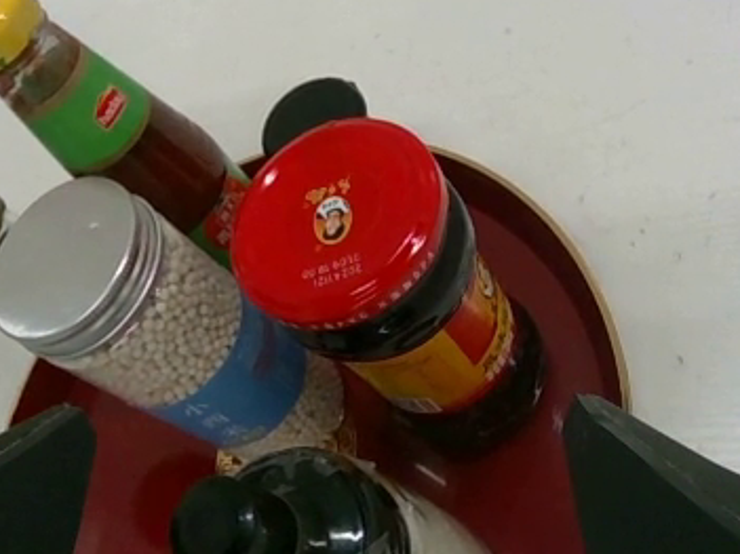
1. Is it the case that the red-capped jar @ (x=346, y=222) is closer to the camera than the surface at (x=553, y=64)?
Yep
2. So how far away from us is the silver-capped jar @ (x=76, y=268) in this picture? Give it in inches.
Its depth is about 9.7 in.
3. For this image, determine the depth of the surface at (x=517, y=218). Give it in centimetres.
I'd say 35.5 cm.
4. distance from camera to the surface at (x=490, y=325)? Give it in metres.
Its depth is about 0.272 m.
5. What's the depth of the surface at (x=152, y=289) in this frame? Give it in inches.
About 9.8 in.
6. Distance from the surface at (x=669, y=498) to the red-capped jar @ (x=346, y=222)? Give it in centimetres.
~14.4 cm
